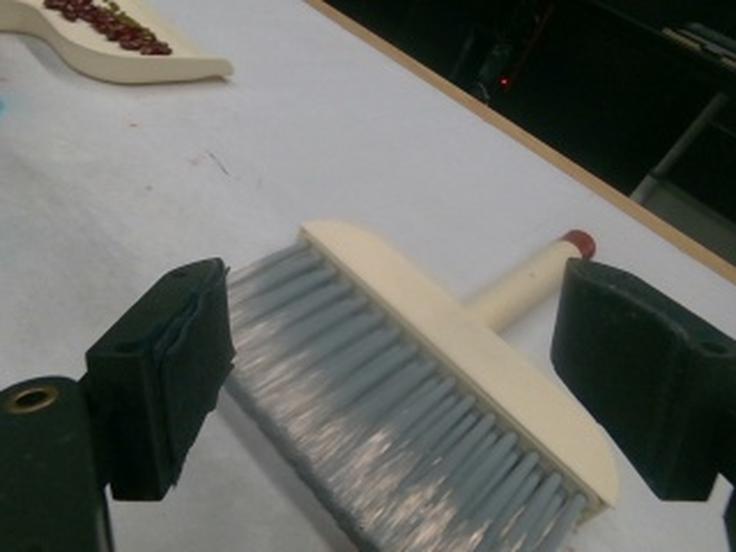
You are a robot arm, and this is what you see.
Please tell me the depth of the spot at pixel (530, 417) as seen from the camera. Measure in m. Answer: Approx. 0.183 m
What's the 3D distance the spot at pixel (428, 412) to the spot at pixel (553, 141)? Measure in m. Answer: Approx. 1.902 m
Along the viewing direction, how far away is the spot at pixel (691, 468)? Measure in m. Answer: Approx. 0.072 m
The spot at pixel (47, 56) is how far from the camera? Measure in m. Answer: Approx. 0.298 m
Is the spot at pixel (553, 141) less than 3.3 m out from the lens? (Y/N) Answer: Y
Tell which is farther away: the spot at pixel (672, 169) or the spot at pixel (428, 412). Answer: The spot at pixel (672, 169)
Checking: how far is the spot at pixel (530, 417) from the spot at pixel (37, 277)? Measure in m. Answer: Approx. 0.190 m
